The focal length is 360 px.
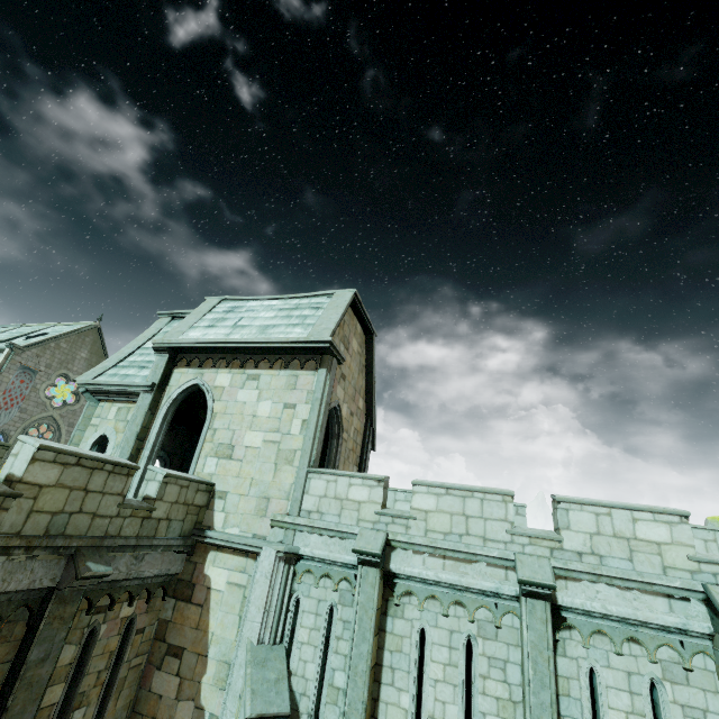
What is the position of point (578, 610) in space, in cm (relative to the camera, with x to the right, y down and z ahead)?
(433, 498, 713)

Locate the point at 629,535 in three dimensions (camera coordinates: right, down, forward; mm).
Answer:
(5549, 3611, 7383)

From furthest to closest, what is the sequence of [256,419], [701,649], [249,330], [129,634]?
[249,330] > [256,419] > [129,634] > [701,649]

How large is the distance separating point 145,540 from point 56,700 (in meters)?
2.84

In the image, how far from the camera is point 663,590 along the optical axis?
22.4 feet

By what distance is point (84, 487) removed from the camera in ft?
23.0

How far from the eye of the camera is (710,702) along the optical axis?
6254 millimetres

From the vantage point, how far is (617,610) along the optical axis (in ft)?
22.7

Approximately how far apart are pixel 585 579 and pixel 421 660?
5.72 meters

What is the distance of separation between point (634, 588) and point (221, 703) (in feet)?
29.8

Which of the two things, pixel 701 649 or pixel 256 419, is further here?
pixel 256 419

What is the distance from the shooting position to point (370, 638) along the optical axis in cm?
752

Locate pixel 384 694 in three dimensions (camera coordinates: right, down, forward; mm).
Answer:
(528, 7007, 7512)

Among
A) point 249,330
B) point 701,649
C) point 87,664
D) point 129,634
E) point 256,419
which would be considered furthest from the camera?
point 249,330

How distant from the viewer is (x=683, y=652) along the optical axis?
658 centimetres

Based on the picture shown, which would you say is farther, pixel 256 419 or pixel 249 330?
pixel 249 330

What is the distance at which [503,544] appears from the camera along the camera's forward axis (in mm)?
7898

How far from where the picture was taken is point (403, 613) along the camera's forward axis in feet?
26.3

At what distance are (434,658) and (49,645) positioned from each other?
7.30 meters

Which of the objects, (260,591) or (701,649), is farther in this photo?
(260,591)

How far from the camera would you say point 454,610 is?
25.6ft

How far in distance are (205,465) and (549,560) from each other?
9.27 meters

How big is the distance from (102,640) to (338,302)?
414 inches
